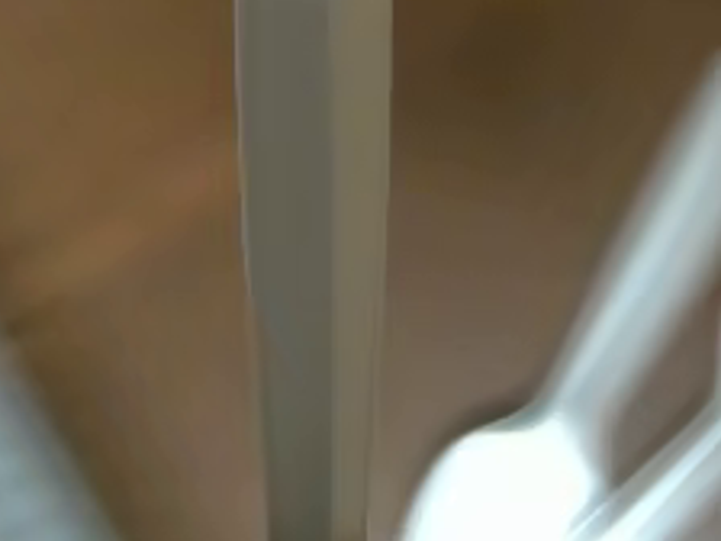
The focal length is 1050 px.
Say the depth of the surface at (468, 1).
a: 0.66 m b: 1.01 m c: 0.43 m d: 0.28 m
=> d
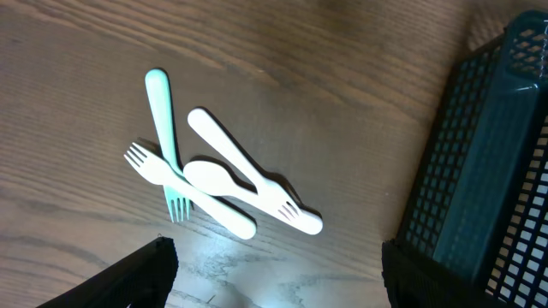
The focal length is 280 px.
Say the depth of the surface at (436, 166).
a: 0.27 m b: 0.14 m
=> a
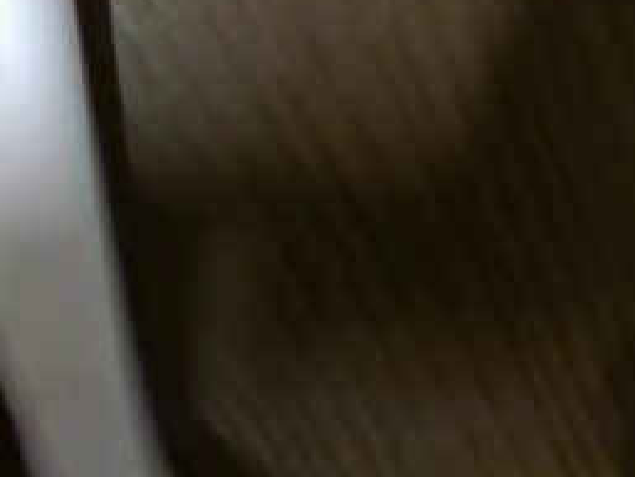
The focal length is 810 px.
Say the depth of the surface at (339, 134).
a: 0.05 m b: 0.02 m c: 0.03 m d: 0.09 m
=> d
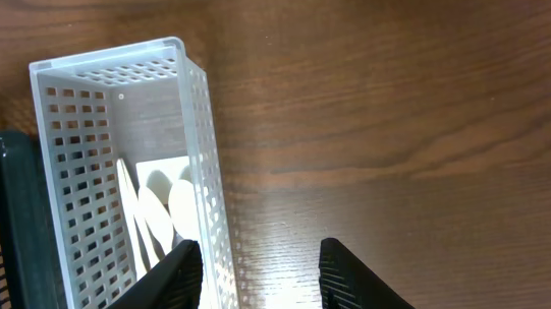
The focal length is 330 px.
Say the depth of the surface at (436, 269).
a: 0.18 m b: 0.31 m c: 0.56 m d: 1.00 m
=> b
